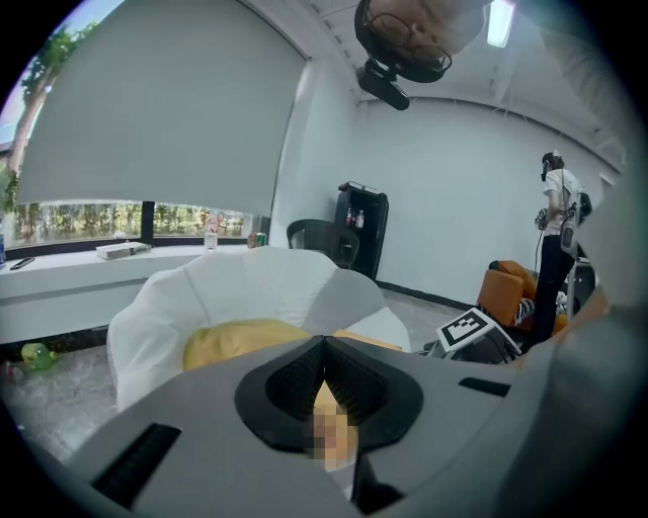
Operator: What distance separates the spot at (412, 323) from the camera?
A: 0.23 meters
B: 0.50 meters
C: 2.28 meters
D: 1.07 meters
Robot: D
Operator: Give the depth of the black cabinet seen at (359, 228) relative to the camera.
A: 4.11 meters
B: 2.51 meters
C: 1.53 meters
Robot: C
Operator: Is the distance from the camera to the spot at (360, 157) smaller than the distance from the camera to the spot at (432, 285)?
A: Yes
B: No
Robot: B
